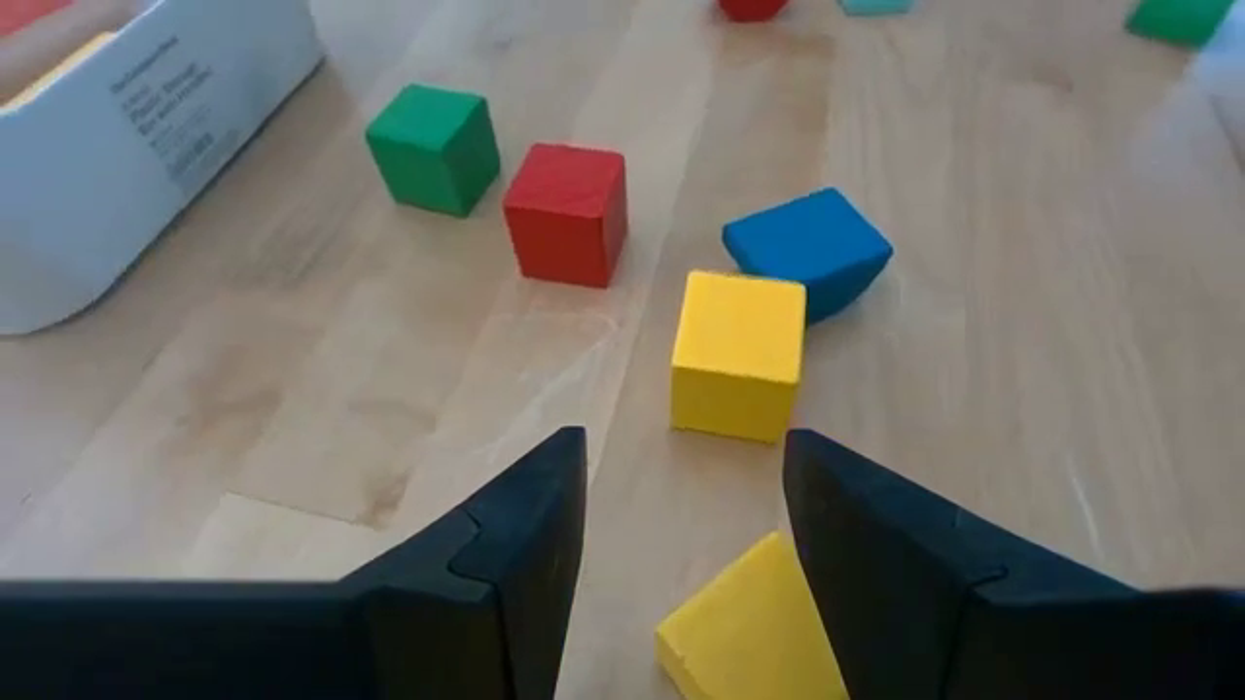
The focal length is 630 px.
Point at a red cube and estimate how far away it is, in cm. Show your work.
Position in the image: (567, 210)
Edges: (556, 280), (574, 145)
Size in pixels = √((574 - 556)² + (280 - 145)²) = 136 px
Real size ≈ 4.1 cm
Distance = focal length · real size / size in pixels = 630 · 4.1 / 136 = 19.0 cm
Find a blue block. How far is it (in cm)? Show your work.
Position in the image: (808, 245)
Edges: (767, 208), (857, 297)
Size in pixels = √((857 - 767)² + (297 - 208)²) = 127 px
Real size ≈ 3.7 cm
Distance = focal length · real size / size in pixels = 630 · 3.7 / 127 = 18.4 cm
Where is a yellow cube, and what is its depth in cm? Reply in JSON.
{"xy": [740, 354], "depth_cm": 14.7}
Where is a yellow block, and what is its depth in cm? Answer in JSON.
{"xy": [757, 623], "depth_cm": 11.3}
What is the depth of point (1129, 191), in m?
0.213
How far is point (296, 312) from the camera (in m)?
0.199
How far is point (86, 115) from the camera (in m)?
0.185
